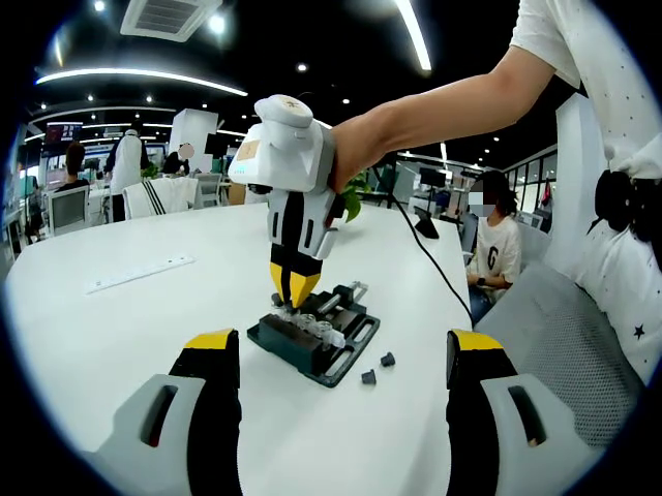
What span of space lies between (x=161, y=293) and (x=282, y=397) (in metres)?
0.291

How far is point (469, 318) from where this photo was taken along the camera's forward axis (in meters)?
0.353

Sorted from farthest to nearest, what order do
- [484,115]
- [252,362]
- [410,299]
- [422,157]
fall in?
[422,157], [410,299], [252,362], [484,115]

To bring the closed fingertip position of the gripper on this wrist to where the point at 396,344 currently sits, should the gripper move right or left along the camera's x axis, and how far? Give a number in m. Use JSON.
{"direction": "right", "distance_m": 0.084}

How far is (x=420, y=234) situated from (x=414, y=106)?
3.014 feet

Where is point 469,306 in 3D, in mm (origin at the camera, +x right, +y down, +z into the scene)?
(290, 142, 398)

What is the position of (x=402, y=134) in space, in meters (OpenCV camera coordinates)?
(0.063, -0.101, 0.183)

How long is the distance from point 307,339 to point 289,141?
19.3 centimetres

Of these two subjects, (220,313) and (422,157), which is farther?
(422,157)

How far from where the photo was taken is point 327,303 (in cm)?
30.7

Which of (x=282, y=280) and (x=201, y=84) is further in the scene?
(x=201, y=84)

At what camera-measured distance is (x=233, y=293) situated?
353 mm

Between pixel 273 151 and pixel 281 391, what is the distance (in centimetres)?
22.9

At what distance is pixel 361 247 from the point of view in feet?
2.388

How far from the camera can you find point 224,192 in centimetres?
337.3

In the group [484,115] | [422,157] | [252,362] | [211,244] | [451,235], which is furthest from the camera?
[422,157]

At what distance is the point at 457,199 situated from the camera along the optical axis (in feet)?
14.486

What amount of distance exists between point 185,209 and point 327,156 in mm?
1127

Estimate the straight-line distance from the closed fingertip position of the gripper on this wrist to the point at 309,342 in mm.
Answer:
114

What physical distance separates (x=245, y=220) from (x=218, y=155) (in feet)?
11.829

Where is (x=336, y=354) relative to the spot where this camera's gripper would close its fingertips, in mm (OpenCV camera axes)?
(-3, 84, 132)

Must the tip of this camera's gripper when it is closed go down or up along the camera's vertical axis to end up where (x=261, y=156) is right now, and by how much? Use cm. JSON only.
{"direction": "up", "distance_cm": 12.0}

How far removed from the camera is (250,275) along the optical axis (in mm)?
434

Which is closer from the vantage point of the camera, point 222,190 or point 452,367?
point 452,367

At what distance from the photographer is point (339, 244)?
725 millimetres

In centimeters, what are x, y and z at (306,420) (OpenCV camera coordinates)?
(-2.9, 17.2, 15.6)

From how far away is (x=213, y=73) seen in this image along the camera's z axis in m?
2.725
